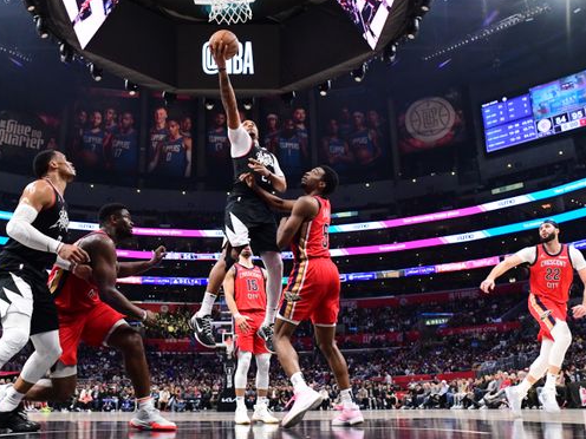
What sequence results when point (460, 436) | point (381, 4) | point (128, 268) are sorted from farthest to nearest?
point (381, 4) → point (128, 268) → point (460, 436)

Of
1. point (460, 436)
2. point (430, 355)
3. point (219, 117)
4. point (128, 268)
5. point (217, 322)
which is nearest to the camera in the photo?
point (460, 436)

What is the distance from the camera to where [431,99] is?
4425 cm

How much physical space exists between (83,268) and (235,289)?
4274 millimetres

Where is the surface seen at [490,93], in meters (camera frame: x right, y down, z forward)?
(14.25, -9.17, 42.69)

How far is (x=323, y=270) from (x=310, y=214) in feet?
1.78

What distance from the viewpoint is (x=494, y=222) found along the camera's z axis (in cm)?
4195

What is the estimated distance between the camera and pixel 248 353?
745cm

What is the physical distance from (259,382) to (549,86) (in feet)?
127

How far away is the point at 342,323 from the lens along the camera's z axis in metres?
41.8

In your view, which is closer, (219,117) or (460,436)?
(460,436)

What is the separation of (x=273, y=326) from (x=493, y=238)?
3974 cm

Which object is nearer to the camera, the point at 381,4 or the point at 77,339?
the point at 77,339

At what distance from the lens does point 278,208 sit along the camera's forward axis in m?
5.31

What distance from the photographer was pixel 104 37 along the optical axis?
25.9 feet

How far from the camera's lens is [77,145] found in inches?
1622

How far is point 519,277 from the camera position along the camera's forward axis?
133ft

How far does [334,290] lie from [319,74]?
4320 mm

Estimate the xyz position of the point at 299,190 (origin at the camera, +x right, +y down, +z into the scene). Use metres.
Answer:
(0.46, -2.41, 47.26)

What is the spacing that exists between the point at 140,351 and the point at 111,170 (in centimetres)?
4066

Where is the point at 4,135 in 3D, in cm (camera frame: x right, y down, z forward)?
(-2077, -607, 3878)

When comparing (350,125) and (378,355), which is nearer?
(378,355)

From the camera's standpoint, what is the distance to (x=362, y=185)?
46.8 m
